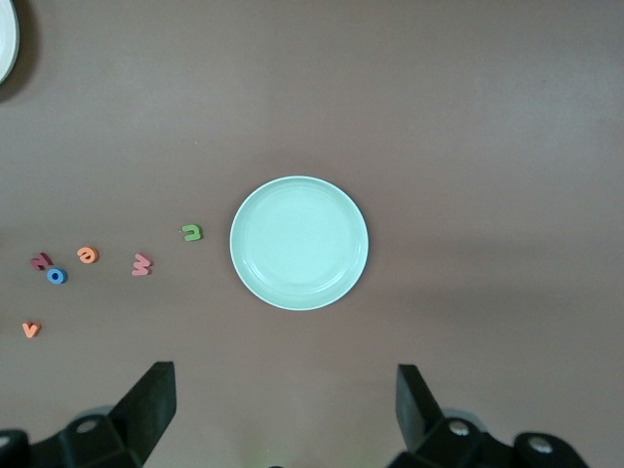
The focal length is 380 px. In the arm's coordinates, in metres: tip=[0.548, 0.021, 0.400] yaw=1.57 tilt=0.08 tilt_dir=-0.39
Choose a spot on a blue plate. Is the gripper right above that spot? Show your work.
Blue plate: at (297, 236)
Going straight down, the gripper lands at: (312, 224)
Gap right in the picture ≈ -0.022 m
Gap up in the picture ≈ -0.018 m
Picture right, in the arm's axes = (cos(yaw), sin(yaw)) = (cos(1.57), sin(1.57)) = (0.001, 1.000)
Picture up, in the arm's axes = (-sin(yaw), cos(yaw)) = (-1.000, 0.001)
Move = gap right × picture right + gap up × picture up = -0.022 × (0.001, 1.000) + (-0.018) × (-1.000, 0.001) = (0.018, -0.022) m
Target = tip + move = (0.548, 0.021) + (0.018, -0.022) = (0.566, -0.001) m
Distance to move = √(0.018² + (-0.022)²) = 0.028 m
Lined up (within 0.02 m)? 0.028 ≥ 0.02, so no
